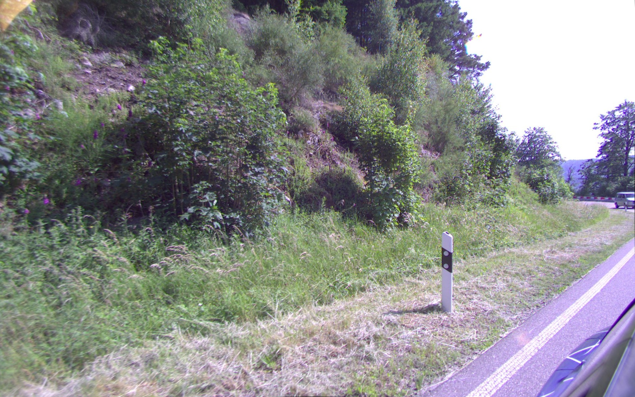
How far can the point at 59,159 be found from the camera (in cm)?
565

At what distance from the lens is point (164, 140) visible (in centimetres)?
520

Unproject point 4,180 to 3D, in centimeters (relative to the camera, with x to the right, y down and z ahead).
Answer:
(-456, -20, 485)

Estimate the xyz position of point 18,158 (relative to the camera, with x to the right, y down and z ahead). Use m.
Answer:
(-4.35, -0.51, 4.85)

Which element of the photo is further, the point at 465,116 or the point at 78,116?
the point at 465,116

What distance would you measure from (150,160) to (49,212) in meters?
1.65

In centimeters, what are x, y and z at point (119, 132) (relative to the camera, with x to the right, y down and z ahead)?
(-389, -119, 658)

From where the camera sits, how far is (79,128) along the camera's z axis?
5719 mm

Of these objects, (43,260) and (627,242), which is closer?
(43,260)

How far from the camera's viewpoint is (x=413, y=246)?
7.37 metres

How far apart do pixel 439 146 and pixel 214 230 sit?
12.8 m

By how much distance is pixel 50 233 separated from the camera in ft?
15.1

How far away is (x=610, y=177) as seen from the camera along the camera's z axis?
72.3 m

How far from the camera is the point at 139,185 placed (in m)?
5.18

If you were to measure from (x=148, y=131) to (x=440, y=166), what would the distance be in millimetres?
10499

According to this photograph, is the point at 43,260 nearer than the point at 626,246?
Yes

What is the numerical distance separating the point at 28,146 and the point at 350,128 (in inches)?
367

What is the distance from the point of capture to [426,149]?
14.2 meters

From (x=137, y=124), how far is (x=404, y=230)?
6.64 meters

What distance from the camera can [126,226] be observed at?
16.2 ft

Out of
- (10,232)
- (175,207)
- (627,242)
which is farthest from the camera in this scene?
(627,242)

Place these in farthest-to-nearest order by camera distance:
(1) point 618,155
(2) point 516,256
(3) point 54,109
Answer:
(1) point 618,155 → (2) point 516,256 → (3) point 54,109

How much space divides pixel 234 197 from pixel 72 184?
104 inches
